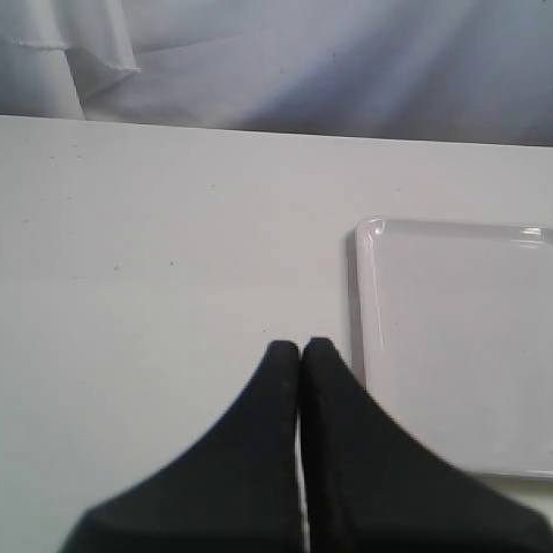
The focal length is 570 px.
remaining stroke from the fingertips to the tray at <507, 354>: 23 cm
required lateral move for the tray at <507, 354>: right
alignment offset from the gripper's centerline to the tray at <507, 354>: right 14 cm / down 13 cm
